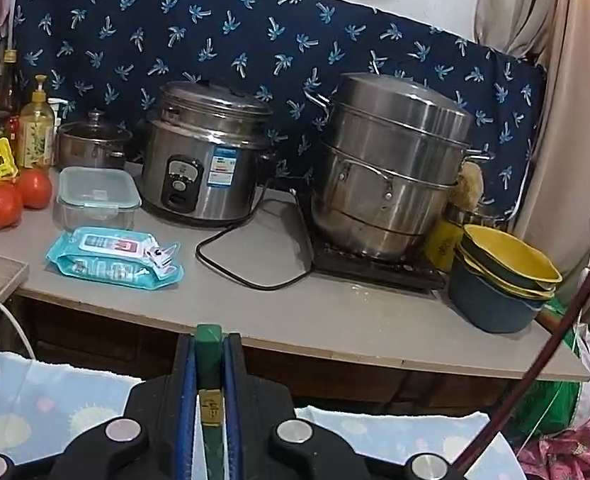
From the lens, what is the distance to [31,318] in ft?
2.086

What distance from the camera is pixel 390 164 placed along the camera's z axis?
0.749 meters

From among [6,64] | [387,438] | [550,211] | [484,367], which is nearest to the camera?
[387,438]

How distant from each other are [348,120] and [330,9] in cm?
38.4

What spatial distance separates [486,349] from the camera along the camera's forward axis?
0.732 meters

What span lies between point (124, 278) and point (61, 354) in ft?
0.769

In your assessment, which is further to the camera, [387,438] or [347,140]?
[347,140]

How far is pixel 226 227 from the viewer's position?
88.6 cm

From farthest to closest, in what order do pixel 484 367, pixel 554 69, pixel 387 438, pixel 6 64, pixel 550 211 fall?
1. pixel 550 211
2. pixel 554 69
3. pixel 6 64
4. pixel 484 367
5. pixel 387 438

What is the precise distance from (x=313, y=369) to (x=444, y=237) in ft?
1.469

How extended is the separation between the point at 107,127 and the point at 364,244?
63.9cm

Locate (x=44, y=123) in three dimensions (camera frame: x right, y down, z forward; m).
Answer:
(-0.543, -0.262, 0.822)

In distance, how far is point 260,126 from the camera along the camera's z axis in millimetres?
856

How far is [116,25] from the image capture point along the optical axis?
91.8cm

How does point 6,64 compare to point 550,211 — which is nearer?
point 6,64

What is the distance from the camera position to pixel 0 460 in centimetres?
5.8

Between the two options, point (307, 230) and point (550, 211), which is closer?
point (307, 230)

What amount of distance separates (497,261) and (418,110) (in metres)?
0.301

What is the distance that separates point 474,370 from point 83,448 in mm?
719

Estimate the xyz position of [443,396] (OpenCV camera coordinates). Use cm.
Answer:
(32.6, 32.5, 84.5)

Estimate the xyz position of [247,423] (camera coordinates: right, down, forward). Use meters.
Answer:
(-0.009, 0.039, 0.086)

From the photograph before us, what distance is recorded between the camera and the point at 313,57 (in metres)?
0.997

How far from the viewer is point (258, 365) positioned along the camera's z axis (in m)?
0.690
